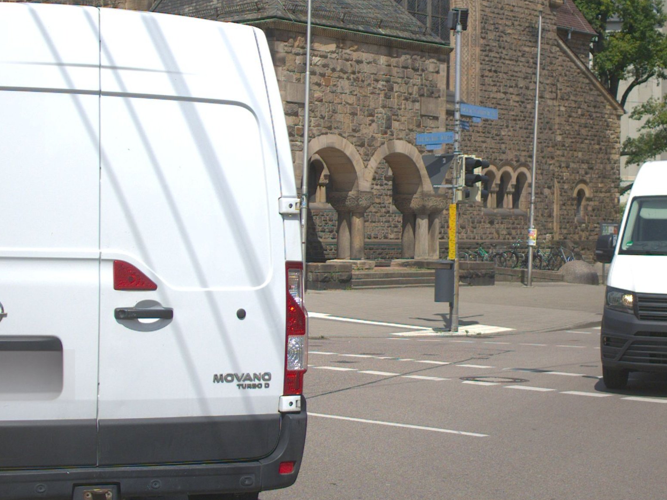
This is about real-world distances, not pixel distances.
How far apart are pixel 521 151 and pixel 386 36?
1798cm

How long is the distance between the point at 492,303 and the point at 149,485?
26.1 meters

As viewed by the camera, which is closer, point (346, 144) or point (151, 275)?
point (151, 275)

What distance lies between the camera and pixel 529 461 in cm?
1027

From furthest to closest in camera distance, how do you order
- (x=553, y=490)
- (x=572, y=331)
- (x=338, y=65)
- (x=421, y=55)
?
(x=421, y=55), (x=338, y=65), (x=572, y=331), (x=553, y=490)

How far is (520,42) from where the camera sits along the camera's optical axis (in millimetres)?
56542

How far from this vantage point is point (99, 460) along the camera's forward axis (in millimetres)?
6208

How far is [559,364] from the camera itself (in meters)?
18.7

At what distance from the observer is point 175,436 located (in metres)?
6.30

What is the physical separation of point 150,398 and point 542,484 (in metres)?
3.84

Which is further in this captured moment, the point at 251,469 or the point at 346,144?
the point at 346,144

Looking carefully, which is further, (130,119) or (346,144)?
(346,144)

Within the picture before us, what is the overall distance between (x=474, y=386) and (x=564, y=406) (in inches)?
74.9

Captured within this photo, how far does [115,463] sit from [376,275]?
31864 mm

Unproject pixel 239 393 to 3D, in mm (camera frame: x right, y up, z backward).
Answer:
(-408, -619, -6446)

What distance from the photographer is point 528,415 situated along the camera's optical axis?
13015mm

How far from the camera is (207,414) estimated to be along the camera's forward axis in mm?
6406

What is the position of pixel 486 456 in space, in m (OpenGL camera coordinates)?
(1.08, -1.45, -10.51)

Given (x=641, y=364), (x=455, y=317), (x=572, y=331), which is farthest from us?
(x=455, y=317)

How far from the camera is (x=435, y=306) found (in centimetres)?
3133

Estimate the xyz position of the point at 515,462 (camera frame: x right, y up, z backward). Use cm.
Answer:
(125, -145, -1018)

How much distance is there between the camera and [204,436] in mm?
6358

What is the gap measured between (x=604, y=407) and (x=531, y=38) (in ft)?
146
